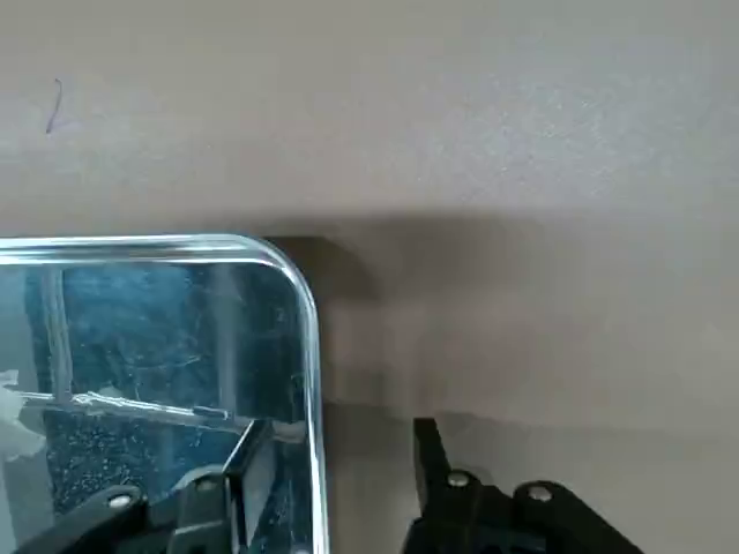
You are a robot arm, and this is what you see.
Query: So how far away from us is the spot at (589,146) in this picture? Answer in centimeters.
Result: 13.2cm from the camera.
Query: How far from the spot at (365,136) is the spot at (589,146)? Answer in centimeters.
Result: ~6.8cm
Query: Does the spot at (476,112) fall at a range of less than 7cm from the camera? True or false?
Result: false
